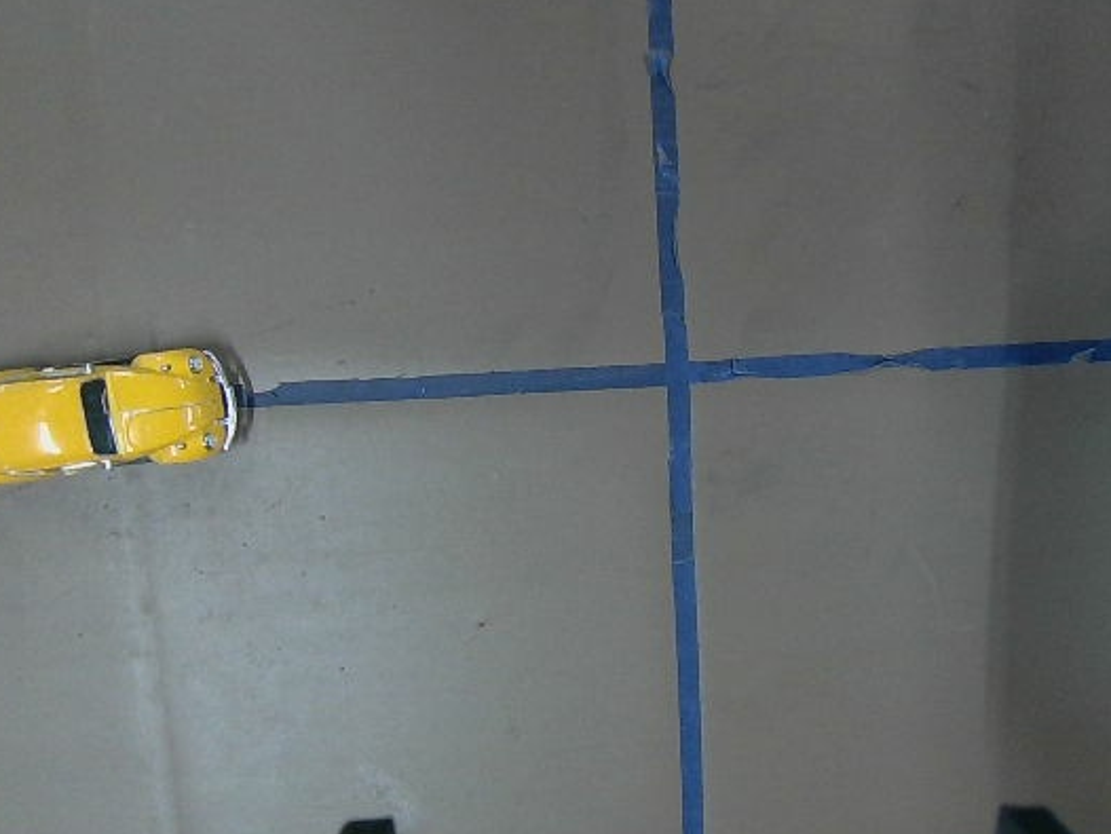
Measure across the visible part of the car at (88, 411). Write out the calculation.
Physical size: about 4.3 cm
Edges: (83, 364), (95, 467)
Size in pixels = sqrt((95 - 83)^2 + (467 - 364)^2) = 104 px
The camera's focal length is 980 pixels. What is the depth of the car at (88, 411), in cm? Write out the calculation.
Distance from the camera = focal length * physical size / size in pixels = 980 * 4.3 / 104 = 40.5 cm
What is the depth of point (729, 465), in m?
0.44
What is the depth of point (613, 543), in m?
0.44
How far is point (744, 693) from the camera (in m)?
0.46
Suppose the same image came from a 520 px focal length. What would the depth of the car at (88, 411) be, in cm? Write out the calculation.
Distance from the camera = focal length * physical size / size in pixels = 520 * 4.3 / 104 = 21.5 cm
